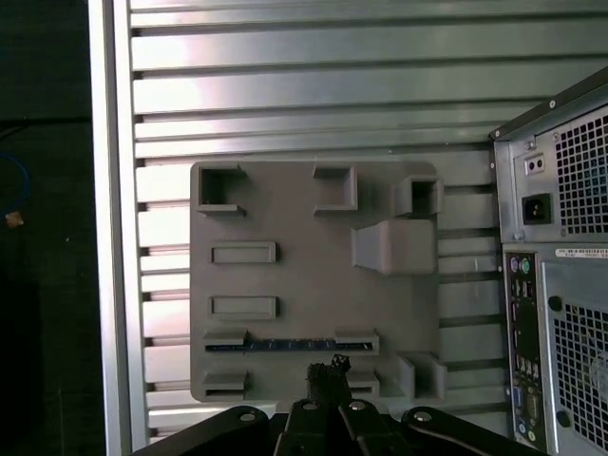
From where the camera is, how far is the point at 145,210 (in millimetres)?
335

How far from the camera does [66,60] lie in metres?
1.136

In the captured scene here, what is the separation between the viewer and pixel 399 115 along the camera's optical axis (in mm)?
339

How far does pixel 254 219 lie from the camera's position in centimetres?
32.6

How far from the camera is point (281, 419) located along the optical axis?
11.4cm

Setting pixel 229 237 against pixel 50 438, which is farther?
pixel 50 438

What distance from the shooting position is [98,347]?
3.574ft

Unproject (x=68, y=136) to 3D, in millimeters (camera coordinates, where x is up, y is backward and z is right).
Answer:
(290, -1117, -701)

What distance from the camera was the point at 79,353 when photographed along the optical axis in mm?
1088

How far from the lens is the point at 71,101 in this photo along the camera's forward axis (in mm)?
1128

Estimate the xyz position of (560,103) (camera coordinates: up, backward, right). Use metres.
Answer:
(0.087, -0.250, 0.173)

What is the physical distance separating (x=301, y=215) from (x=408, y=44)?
0.186 metres

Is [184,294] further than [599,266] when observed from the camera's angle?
Yes

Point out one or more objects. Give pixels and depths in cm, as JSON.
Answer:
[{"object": "ram", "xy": [286, 345], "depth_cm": 31.4}]

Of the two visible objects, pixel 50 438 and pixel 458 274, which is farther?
pixel 50 438

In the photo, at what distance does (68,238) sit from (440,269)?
3.671ft

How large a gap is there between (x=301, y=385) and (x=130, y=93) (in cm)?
29.8

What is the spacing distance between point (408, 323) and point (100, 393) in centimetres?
109.0
